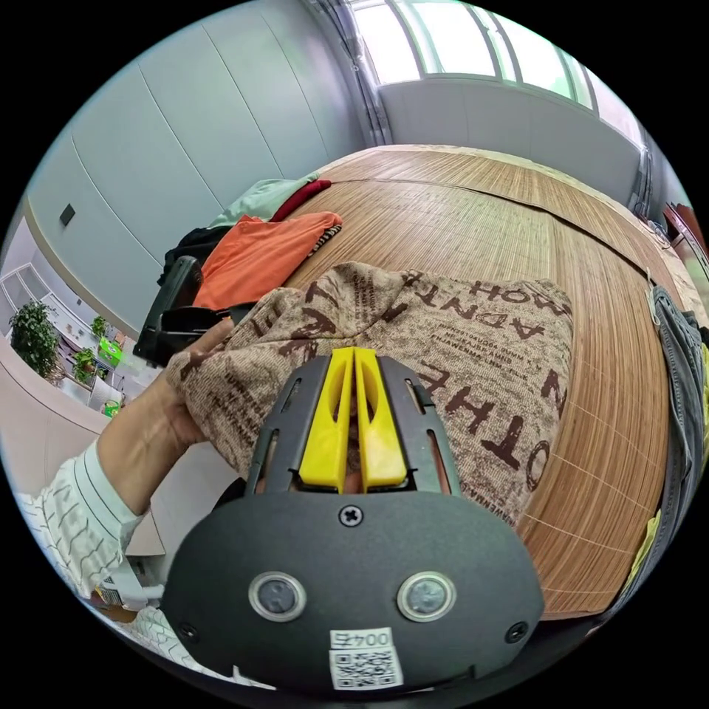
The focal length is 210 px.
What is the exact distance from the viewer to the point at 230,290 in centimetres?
34.4

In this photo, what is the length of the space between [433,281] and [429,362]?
0.371 feet

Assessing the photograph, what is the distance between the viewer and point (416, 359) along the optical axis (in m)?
0.193

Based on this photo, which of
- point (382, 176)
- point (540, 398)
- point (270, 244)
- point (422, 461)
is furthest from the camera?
point (382, 176)

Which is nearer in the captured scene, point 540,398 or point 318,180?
point 540,398

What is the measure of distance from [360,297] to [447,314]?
0.343ft

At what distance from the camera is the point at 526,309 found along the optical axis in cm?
17.7

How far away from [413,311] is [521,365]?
0.415 ft

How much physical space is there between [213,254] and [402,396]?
620mm

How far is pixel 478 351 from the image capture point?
174 mm

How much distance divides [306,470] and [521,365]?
0.609 ft

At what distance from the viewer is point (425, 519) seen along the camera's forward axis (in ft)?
0.141

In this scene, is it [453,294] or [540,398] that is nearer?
[540,398]

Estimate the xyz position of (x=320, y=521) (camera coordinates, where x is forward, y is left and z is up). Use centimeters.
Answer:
(4.3, 1.0, -4.1)

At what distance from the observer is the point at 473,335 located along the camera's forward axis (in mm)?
185

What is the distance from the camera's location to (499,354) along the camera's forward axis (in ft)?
0.537

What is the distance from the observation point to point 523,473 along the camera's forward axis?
0.107m

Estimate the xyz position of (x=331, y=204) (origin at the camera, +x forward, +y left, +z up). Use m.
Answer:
(0.512, 0.080, 0.470)

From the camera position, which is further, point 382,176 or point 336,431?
point 382,176

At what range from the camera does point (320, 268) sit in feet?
1.174

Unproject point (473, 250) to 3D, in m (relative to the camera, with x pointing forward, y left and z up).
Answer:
(0.294, -0.199, 0.191)

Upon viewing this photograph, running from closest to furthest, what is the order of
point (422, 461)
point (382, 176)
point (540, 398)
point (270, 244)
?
point (422, 461)
point (540, 398)
point (270, 244)
point (382, 176)

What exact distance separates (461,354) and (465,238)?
278 millimetres
